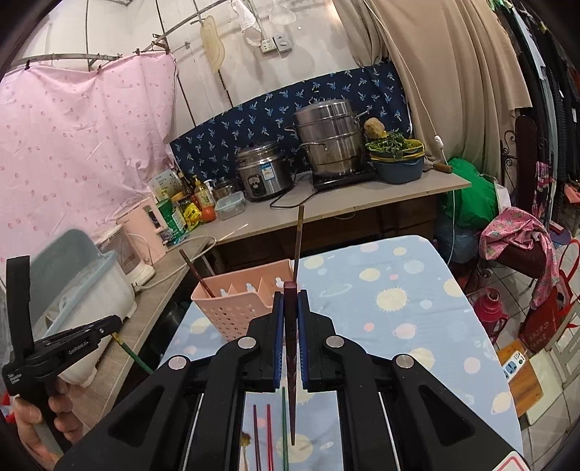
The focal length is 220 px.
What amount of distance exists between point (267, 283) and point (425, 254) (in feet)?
1.23

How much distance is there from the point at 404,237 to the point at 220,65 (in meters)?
1.17

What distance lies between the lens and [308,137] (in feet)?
2.87

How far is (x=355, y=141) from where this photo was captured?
859 mm

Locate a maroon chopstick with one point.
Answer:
[290, 348]

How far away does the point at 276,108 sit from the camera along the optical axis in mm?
1090

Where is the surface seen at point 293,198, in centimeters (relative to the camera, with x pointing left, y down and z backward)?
(-0.8, -20.2, -99.4)

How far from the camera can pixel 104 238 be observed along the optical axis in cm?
57.2

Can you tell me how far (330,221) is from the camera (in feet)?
2.95

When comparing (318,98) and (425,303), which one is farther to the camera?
(318,98)

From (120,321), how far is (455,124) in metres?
1.51

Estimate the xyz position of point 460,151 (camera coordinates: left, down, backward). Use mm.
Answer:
(-1022, -557, -984)

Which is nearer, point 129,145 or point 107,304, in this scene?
point 107,304

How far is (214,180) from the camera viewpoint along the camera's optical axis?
139.4 centimetres

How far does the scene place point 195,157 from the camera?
1287 millimetres

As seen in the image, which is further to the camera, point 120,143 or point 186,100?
point 186,100

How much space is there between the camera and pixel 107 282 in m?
0.44

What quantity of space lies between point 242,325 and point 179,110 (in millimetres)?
1487
